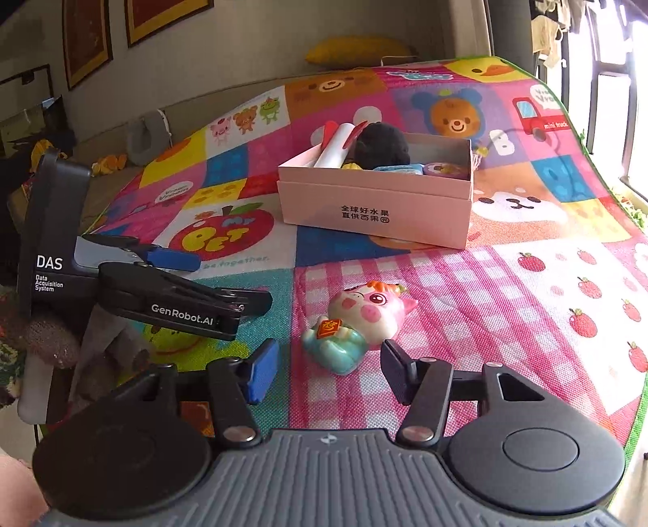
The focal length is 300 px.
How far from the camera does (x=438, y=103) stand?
1.421ft

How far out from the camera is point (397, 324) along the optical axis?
0.551ft

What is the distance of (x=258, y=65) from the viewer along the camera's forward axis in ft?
3.79

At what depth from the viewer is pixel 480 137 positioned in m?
0.42

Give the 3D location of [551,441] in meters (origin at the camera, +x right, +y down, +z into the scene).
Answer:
(0.047, 0.035, 0.043)

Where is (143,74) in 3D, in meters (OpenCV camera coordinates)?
(-1.100, -1.186, 1.248)

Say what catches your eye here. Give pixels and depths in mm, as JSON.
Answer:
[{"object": "small pink pig figurine", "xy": [359, 324], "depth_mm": 163}, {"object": "bright patchwork play mat", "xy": [526, 307], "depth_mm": 193}, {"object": "pink cardboard box", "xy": [376, 211], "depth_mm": 281}, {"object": "black plush", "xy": [380, 144], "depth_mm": 355}, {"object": "white roll", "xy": [333, 152], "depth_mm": 355}]

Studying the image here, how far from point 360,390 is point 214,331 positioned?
87mm

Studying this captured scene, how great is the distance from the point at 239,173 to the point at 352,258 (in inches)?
14.00

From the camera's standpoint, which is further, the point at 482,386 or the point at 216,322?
the point at 216,322

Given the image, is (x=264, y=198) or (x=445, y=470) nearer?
(x=445, y=470)

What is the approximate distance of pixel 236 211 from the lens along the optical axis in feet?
1.28

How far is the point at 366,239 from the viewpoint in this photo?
0.30 meters

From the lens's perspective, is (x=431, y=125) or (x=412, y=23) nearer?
(x=431, y=125)

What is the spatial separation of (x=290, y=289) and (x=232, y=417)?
0.614 ft

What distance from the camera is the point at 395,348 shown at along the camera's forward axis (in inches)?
4.72

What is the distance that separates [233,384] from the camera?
7.8 cm

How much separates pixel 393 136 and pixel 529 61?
2.934ft
